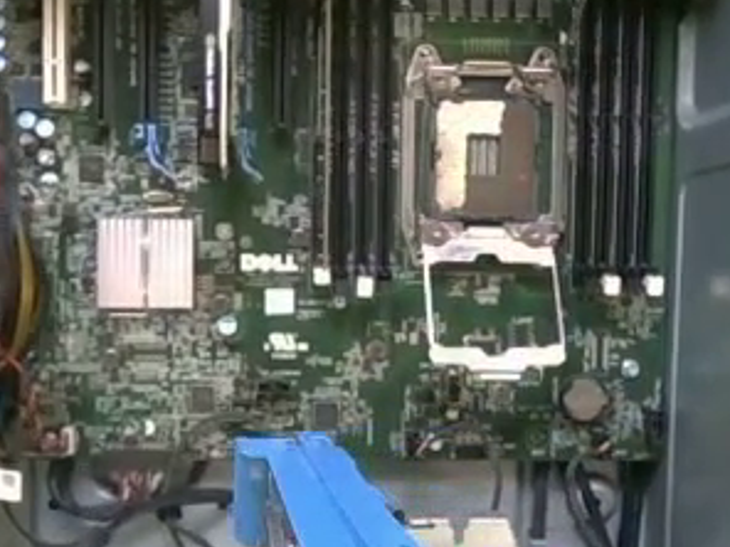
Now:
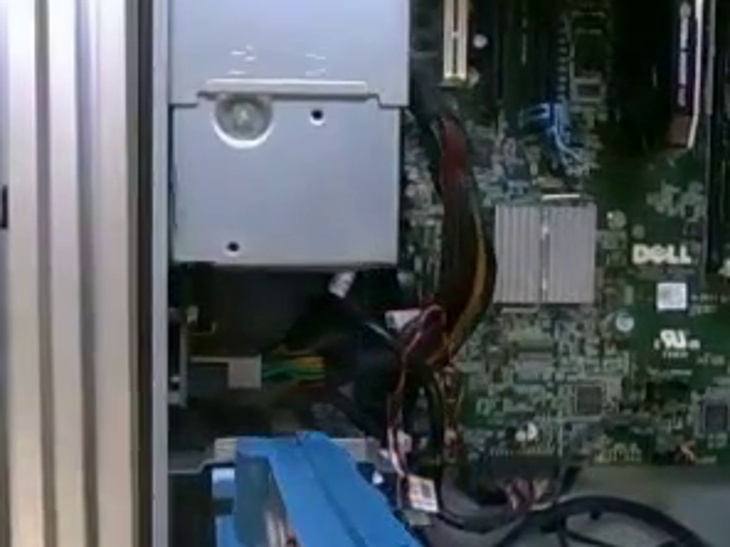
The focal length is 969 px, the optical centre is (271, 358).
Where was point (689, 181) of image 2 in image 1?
[293, 194]
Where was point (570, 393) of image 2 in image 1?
[185, 391]
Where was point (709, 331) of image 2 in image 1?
[316, 334]
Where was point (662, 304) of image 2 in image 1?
[270, 309]
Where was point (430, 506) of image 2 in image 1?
[10, 495]
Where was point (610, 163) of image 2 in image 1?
[216, 178]
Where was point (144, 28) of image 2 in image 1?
out of view
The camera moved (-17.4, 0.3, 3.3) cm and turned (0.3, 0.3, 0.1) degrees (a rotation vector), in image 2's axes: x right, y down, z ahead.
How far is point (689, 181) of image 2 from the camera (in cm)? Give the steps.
In image 1: (293, 194)
Lens distortion: small
With the camera's turn undone = (293, 194) rotated by (-0.3, -0.3, -0.1) degrees = (288, 199)
Parallax in x = 288 - 689 = -401 px
Pixels from centre = 288 - 271 = 17 px
Depth = (focal length * move right - pixels from centre * move ahead) / parallax = (969 * (-17.4) - 17 * 3.3) / (-401) = (-16860.6 - 56.1) / (-401) = -16916.7 / (-401) = 42.2 cm
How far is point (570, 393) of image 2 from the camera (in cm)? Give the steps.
In image 1: (185, 391)
Lens distortion: small
With the camera's turn undone = (185, 391) rotated by (-0.3, -0.3, -0.1) degrees = (180, 396)
Parallax in x = 180 - 570 = -390 px
Pixels from centre = 180 - 271 = -91 px
Depth = (focal length * move right - pixels from centre * move ahead) / parallax = (969 * (-17.4) - (-91) * 3.3) / (-390) = (-16860.6 - (-300.3)) / (-390) = -16560.3 / (-390) = 42.5 cm
